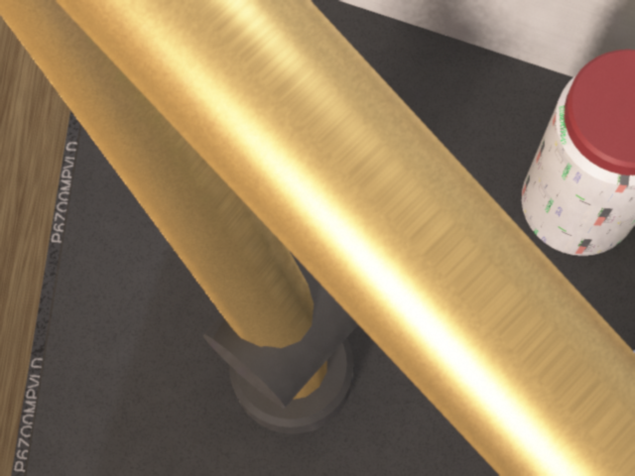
**distance camera the spot at (x=84, y=427)**
Looks like 70.4 cm.

**Distance of the spot at (x=459, y=325) from the lens?**
Around 25.0 cm.

**depth from camera for the spot at (x=545, y=236)**
It's 71.9 cm away.

**Give the depth of the spot at (x=174, y=239) relative to the camera.**
Close to 47.3 cm.

**How far does the spot at (x=609, y=167) lie from the point of view of this shot?**
Its depth is about 59.6 cm.

**Tell me how far it is between the spot at (x=174, y=239) and the spot at (x=609, y=167).**
Around 24.5 cm.

**From this vantage point, how far off is the spot at (x=163, y=102)?**
That's 25.8 cm.

**How far back from the lens is the spot at (x=592, y=406)?**
Close to 25.2 cm.

